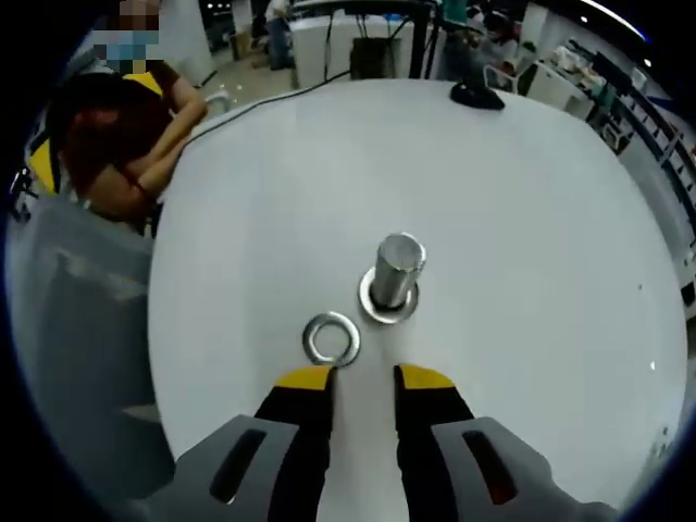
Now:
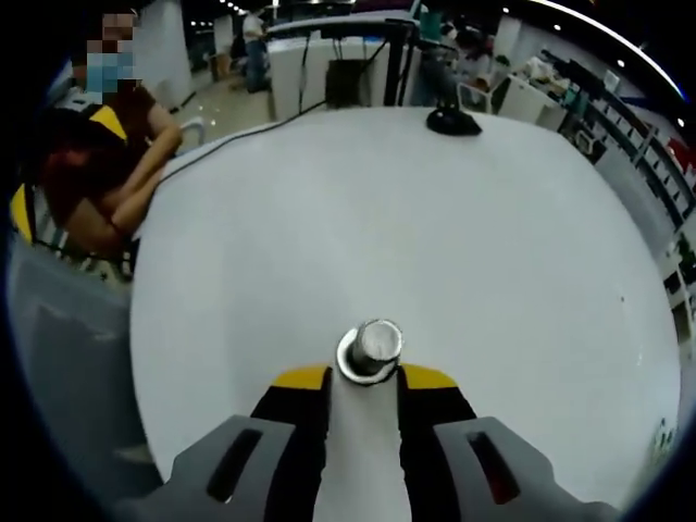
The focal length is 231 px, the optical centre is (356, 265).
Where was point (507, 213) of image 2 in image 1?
[528, 182]
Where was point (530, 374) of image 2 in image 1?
[547, 338]
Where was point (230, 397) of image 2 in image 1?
[244, 336]
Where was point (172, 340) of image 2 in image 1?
[192, 283]
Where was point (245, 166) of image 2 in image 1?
[273, 127]
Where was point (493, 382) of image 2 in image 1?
[510, 339]
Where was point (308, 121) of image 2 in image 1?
[334, 88]
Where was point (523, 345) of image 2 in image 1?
[541, 307]
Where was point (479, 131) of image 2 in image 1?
[502, 106]
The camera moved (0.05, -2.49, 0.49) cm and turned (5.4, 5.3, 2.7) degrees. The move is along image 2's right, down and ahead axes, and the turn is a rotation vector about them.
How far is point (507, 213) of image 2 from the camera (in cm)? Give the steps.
Same point in image 1: (528, 182)
Lens distortion: too large to triangulate
Depth: about 21.9 cm
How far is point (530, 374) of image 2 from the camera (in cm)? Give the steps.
Same point in image 1: (547, 338)
Lens distortion: too large to triangulate
Depth: about 13.1 cm
